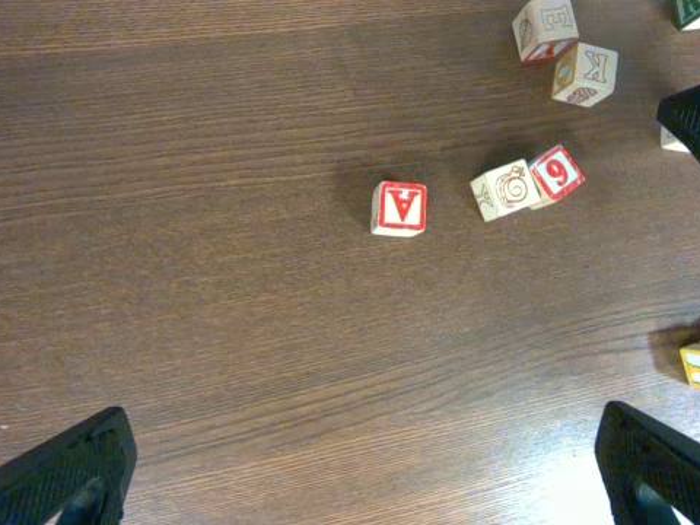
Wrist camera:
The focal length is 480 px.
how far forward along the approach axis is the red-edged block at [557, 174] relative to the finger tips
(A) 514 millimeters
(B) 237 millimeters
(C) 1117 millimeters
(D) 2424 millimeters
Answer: (B) 237 millimeters
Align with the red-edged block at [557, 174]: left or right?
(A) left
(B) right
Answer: (B) right
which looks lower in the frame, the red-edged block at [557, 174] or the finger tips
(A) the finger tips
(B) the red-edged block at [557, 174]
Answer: (A) the finger tips
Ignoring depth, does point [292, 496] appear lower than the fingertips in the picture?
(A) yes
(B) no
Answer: (A) yes
